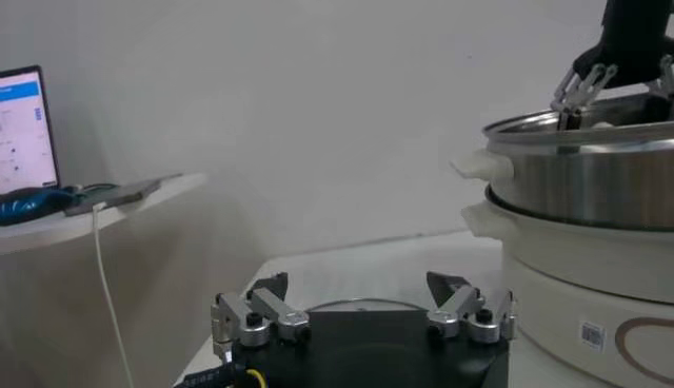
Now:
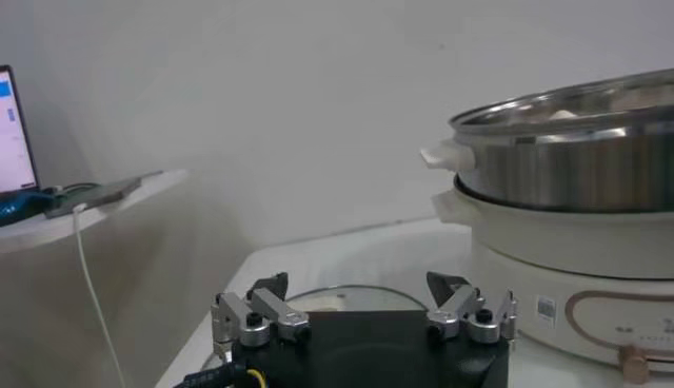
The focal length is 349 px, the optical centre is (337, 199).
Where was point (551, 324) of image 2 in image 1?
[598, 352]
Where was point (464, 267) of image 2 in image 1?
[494, 284]
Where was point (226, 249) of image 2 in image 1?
[241, 255]
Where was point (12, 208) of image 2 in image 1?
[32, 204]
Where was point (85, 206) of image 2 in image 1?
[105, 204]
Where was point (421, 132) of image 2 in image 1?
[446, 142]
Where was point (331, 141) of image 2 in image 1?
[352, 149]
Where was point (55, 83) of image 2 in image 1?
[82, 84]
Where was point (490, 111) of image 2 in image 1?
[526, 121]
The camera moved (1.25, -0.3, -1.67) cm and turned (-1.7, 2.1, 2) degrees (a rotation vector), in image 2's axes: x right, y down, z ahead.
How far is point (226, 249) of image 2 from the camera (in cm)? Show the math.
Same point in image 1: (241, 255)
Lens distortion: small
Corrected for the turn = (241, 255) rotated by (1.7, -2.1, -2) degrees = (229, 249)
Disparity in x = 229 − 226 = 3 px, too small to triangulate
Estimated depth ≈ 78.8 cm
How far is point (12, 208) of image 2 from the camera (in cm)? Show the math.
Same point in image 1: (32, 204)
Lens distortion: small
Corrected for the turn = (32, 204) rotated by (1.7, -2.1, -2) degrees = (9, 205)
Disparity in x = 9 − 12 = -3 px, too small to triangulate
Estimated depth ≈ 43.3 cm
